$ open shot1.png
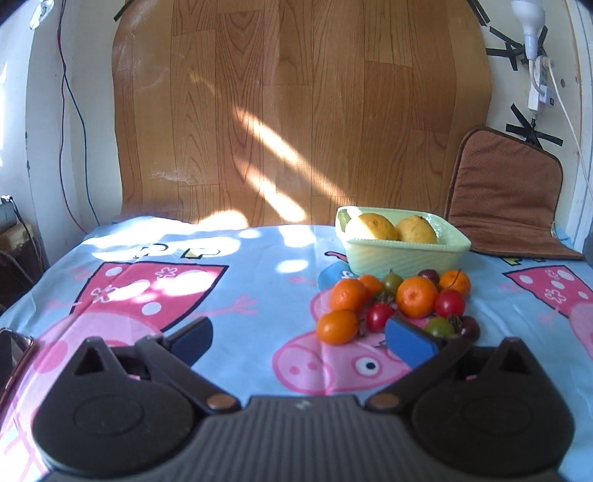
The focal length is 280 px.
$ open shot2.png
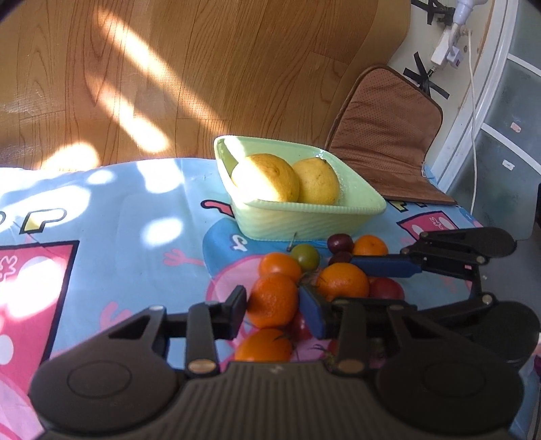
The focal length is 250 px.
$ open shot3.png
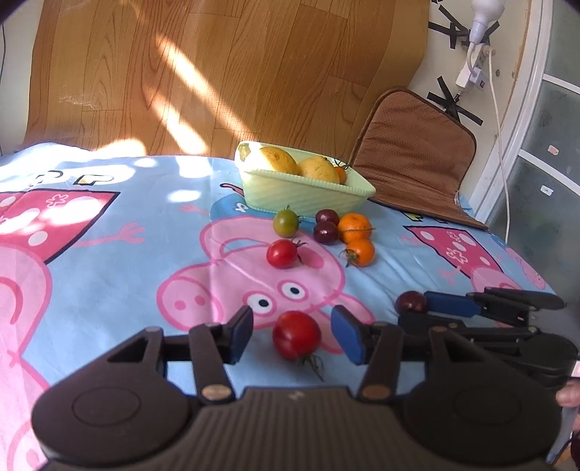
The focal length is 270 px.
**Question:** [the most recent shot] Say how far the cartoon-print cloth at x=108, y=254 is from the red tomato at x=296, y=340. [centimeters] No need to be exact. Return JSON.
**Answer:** {"answer_cm": 17}

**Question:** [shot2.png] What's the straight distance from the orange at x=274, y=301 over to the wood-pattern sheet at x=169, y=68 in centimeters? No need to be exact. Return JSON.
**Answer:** {"answer_cm": 33}

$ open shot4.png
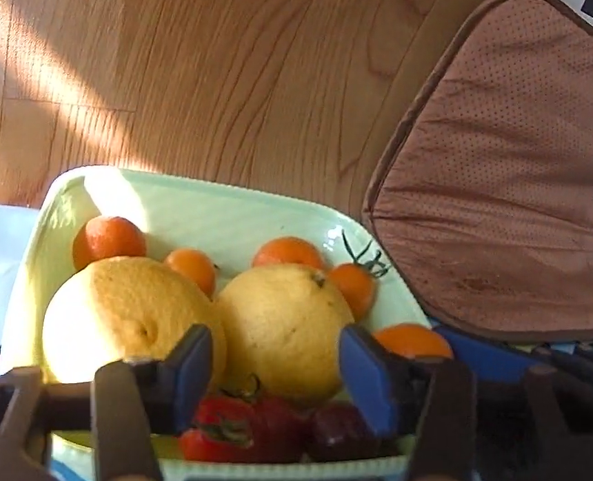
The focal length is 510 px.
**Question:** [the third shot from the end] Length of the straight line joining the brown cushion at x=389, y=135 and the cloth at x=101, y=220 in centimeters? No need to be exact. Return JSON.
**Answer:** {"answer_cm": 56}

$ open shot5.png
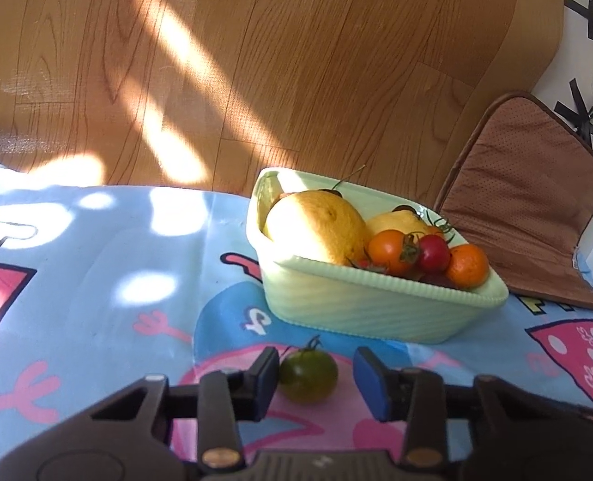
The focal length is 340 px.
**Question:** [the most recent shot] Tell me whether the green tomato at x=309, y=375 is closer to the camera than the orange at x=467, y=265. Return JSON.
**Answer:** {"answer": true}

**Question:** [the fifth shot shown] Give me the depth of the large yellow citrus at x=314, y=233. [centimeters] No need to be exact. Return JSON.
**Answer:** {"answer_cm": 20}

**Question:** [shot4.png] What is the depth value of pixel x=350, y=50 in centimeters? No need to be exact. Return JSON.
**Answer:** {"answer_cm": 34}

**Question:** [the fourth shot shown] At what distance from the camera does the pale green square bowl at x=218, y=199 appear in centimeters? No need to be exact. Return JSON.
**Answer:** {"answer_cm": 28}

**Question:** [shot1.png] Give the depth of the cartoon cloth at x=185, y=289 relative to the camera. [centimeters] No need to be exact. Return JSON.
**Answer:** {"answer_cm": 29}

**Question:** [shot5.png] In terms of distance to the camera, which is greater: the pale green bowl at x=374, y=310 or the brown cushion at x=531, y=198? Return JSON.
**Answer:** {"answer": "brown cushion"}

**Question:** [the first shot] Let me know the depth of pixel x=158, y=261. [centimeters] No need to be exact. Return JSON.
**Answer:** {"answer_cm": 36}

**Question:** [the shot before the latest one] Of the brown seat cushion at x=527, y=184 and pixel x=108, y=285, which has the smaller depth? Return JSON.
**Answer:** {"answer": "pixel x=108, y=285"}

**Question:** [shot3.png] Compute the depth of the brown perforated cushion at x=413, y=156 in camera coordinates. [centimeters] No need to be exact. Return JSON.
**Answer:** {"answer_cm": 56}

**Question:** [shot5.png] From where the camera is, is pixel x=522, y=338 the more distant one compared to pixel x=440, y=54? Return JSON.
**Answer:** {"answer": false}

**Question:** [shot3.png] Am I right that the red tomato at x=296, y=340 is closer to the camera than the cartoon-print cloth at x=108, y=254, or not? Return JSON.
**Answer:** {"answer": true}

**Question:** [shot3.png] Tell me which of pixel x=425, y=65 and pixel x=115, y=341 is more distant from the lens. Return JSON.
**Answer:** {"answer": "pixel x=425, y=65"}

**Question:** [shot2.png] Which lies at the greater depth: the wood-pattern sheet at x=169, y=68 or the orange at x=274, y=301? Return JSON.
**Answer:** {"answer": "wood-pattern sheet"}

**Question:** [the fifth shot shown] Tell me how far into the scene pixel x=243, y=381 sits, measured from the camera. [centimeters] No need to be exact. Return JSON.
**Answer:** {"answer_cm": 10}

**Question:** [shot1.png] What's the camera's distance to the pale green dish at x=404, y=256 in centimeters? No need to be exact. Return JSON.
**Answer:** {"answer_cm": 30}

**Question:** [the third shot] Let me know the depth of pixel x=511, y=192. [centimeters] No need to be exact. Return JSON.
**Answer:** {"answer_cm": 61}

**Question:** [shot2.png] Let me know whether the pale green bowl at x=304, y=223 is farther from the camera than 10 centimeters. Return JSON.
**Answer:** {"answer": true}

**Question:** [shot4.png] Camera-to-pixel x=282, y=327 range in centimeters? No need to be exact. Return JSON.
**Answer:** {"answer_cm": 20}

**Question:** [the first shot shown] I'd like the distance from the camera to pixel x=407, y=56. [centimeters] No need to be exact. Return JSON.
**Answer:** {"answer_cm": 38}

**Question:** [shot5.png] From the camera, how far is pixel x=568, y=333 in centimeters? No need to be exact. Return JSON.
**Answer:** {"answer_cm": 28}

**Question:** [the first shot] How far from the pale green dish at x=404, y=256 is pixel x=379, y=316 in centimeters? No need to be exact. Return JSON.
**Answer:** {"answer_cm": 10}

